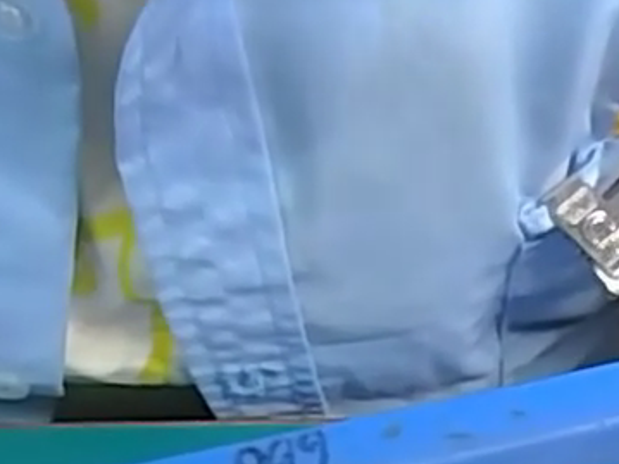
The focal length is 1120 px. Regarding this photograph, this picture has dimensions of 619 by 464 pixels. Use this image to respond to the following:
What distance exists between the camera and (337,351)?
27.4 centimetres

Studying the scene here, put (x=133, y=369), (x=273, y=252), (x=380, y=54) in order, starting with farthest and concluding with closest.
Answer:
1. (x=133, y=369)
2. (x=273, y=252)
3. (x=380, y=54)

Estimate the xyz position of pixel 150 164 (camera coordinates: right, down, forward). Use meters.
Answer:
(-0.031, -0.013, 0.224)

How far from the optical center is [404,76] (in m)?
0.217

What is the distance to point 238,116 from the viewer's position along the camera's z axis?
0.738 feet

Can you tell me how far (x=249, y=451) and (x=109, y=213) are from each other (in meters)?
0.063

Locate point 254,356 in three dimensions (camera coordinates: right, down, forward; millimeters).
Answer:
(-13, 30, 272)

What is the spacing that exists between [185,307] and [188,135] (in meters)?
0.045

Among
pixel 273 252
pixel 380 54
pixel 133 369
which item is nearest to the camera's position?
pixel 380 54

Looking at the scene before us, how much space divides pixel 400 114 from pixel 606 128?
0.057 meters

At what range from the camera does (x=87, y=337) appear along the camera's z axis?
268 millimetres

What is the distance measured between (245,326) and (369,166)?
54 millimetres

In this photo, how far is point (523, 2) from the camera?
0.218m

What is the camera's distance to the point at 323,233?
238 mm

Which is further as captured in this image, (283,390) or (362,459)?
(283,390)

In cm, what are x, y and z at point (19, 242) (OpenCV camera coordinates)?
(-6.1, 0.2, 24.1)

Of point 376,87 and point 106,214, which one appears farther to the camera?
point 106,214

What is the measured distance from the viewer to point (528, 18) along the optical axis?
221 mm

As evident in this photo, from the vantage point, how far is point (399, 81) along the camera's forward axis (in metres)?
0.218

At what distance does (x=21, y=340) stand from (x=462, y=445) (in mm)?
103

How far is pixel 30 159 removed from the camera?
0.758 feet

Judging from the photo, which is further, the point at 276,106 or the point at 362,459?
the point at 362,459

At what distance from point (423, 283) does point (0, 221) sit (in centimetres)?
9.1
